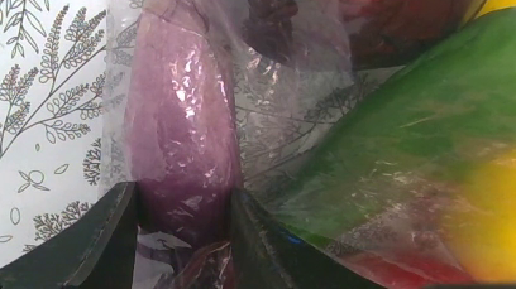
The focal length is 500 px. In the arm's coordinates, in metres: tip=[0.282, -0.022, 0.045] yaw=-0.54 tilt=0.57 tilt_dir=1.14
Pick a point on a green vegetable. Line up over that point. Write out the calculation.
Green vegetable: pixel (514, 75)
Spot straight below the gripper: (182, 196)
Gap right in the image ~ 0.079 m
Gap up in the image ~ 0.041 m
Image right, in the arm's axes = (cos(yaw), sin(yaw)) = (cos(-0.54), sin(-0.54)) = (0.858, -0.514)
Image up, in the arm's axes = (-sin(yaw), cos(yaw)) = (0.514, 0.858)
Move = gap right * image right + gap up * image up = 0.079 * (0.858, -0.514) + 0.041 * (0.514, 0.858) = (0.089, -0.005) m
New position = tip + move = (0.282, -0.022) + (0.089, -0.005) = (0.371, -0.027) m
Length of the move = sqrt(0.089**2 + (-0.005)**2) = 0.089 m
Lined up to begin with (within 0.02 m)? 0.089 >= 0.02, so no
